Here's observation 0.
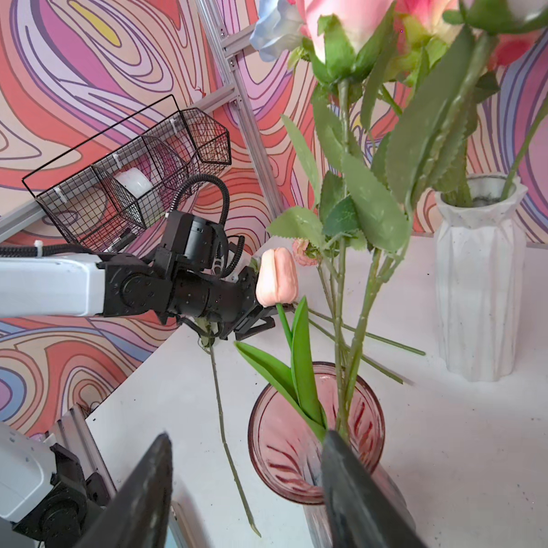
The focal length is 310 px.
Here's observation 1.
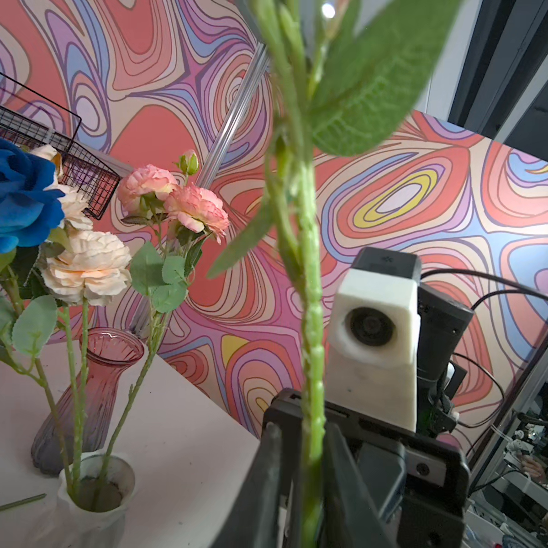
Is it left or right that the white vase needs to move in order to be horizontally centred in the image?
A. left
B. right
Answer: B.
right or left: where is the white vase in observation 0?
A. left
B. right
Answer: B.
